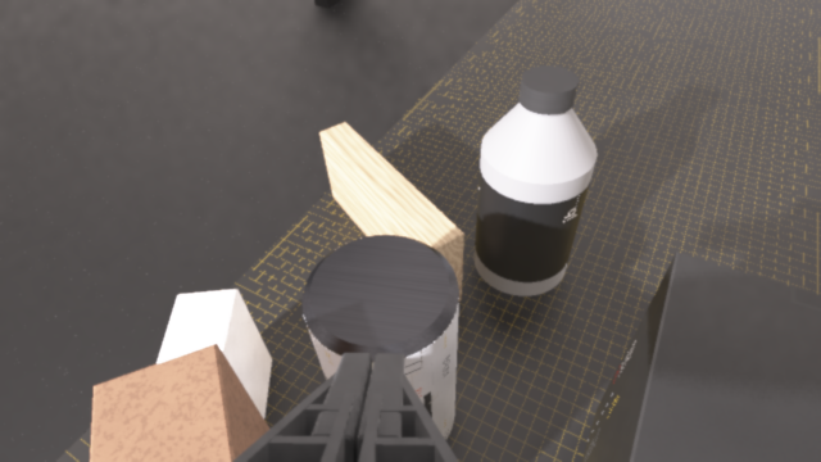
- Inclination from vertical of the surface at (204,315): 90°
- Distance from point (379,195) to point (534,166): 10.6 centimeters
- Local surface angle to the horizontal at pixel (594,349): 0°
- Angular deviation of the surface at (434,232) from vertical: 90°
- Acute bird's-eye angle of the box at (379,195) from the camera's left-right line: 56°
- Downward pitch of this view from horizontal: 46°
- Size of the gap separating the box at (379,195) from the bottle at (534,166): 2.5 centimeters
